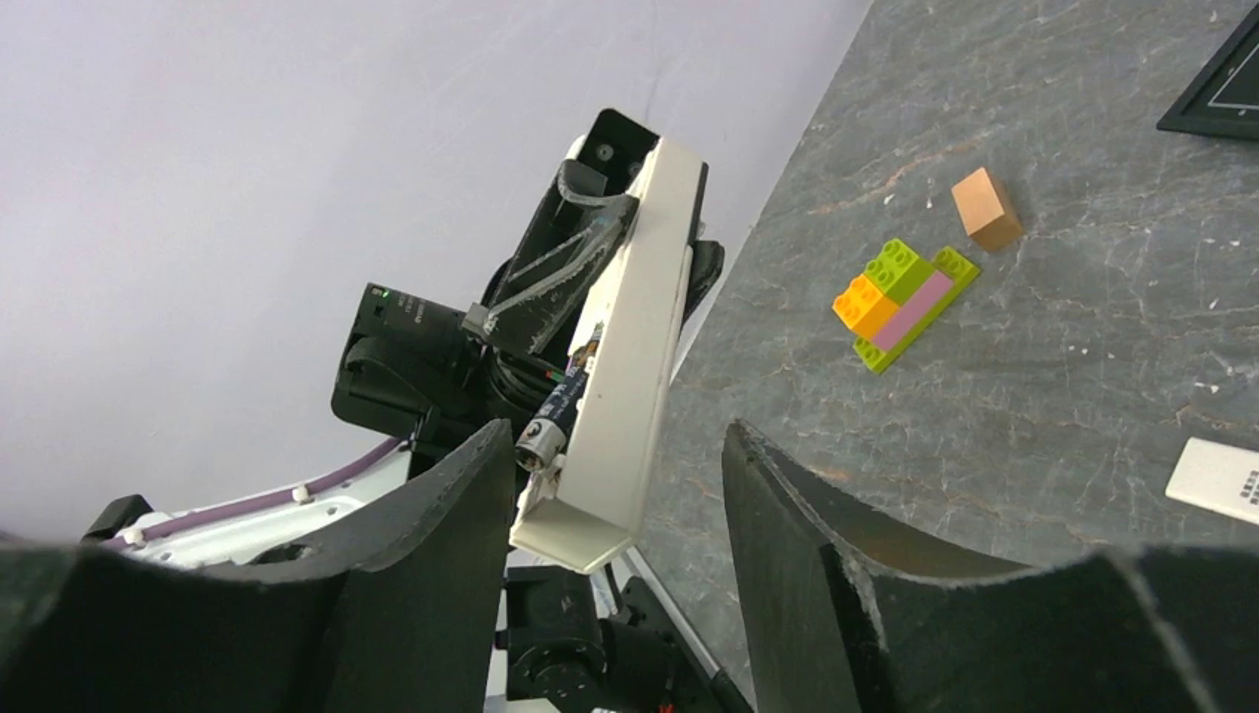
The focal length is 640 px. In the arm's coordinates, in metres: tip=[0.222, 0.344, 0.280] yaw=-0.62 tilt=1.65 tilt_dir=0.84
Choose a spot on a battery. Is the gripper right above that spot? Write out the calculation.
Battery: pixel (554, 410)
Where the gripper would land: (619, 430)
Gap right in the image ≈ -0.013 m
Gap up in the image ≈ 0.011 m
Image right, in the arm's axes = (cos(yaw), sin(yaw)) = (cos(-0.62), sin(-0.62)) = (0.814, -0.581)
Image up, in the arm's axes = (-sin(yaw), cos(yaw)) = (0.581, 0.814)
Move = gap right · image right + gap up · image up = -0.013 · (0.814, -0.581) + 0.011 · (0.581, 0.814) = (-0.004, 0.017) m
Goal = tip + move = (0.222, 0.344) + (-0.004, 0.017) = (0.218, 0.361) m
Length of the move = √((-0.004)² + 0.017²) = 0.017 m
Lined up (within 0.02 m)? 0.017 < 0.02, so yes
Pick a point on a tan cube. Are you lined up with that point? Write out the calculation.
Tan cube: pixel (986, 208)
Where the gripper would land: (619, 430)
Gap right in the image ≈ 0.060 m
Gap up in the image ≈ 0.264 m
Image right, in the arm's axes = (cos(yaw), sin(yaw)) = (cos(-0.62), sin(-0.62)) = (0.814, -0.581)
Image up, in the arm's axes = (-sin(yaw), cos(yaw)) = (0.581, 0.814)
Move = gap right · image right + gap up · image up = 0.060 · (0.814, -0.581) + 0.264 · (0.581, 0.814) = (0.202, 0.180) m
Goal = tip + move = (0.222, 0.344) + (0.202, 0.180) = (0.424, 0.524) m
Length of the move = √(0.202² + 0.180²) = 0.271 m
Lined up (within 0.02 m)? 0.271 ≥ 0.02, so no
